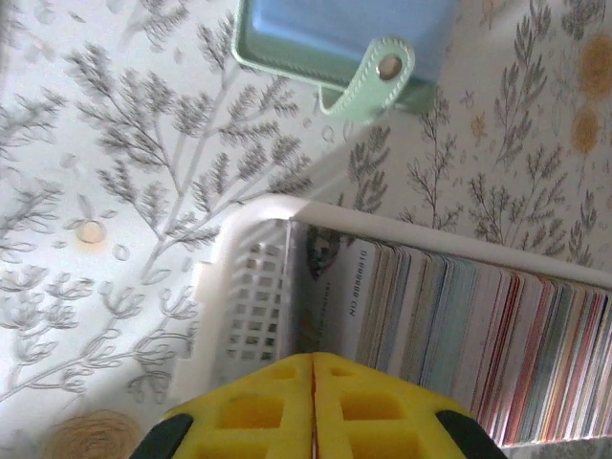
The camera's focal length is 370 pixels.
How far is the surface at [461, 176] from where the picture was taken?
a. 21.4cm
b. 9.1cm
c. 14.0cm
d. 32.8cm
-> a
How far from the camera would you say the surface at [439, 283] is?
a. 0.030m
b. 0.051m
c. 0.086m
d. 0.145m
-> d
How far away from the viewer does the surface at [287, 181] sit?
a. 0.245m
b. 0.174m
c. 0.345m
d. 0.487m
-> b
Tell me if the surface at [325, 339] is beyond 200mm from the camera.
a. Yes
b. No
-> b
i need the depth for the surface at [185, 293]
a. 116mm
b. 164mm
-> b
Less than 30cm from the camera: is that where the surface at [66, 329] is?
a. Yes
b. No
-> a
